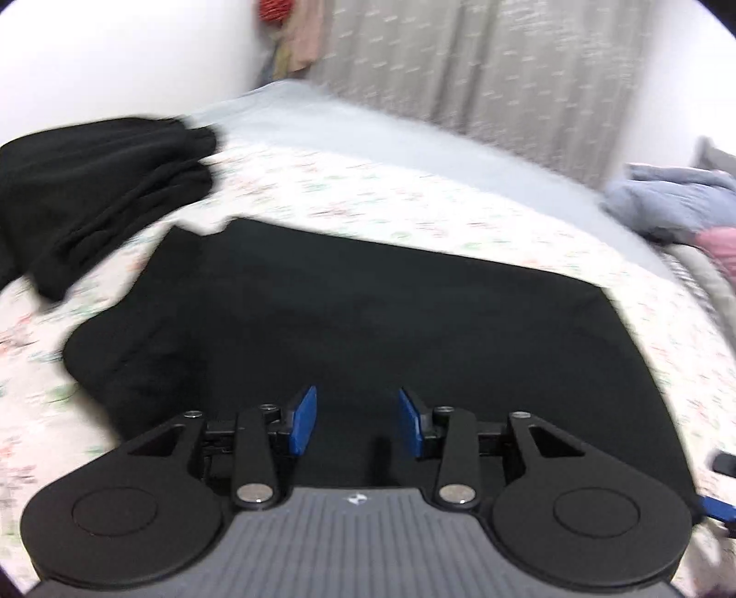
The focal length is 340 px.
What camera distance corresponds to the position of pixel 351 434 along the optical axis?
0.522ft

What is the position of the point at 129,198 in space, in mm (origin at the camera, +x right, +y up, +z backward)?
(-216, 111, -263)

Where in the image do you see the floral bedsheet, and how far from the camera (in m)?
(368,193), 0.422 m

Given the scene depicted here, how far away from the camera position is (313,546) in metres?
0.048

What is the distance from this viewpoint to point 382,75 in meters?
1.797

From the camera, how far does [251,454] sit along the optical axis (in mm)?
76

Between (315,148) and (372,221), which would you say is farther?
(315,148)

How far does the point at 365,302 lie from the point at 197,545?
0.200 metres

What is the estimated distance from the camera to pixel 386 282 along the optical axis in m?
0.261

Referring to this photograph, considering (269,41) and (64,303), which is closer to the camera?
(64,303)

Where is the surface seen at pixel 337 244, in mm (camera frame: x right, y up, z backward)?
(-17, 60, -290)

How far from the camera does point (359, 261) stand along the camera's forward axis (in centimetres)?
27.5

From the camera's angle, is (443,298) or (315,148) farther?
(315,148)

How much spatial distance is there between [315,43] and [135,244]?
7.123 ft

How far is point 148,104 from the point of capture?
108.4cm

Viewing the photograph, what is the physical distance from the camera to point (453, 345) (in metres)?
0.224

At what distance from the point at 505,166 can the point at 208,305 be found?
0.975m

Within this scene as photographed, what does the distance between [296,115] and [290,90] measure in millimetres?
390
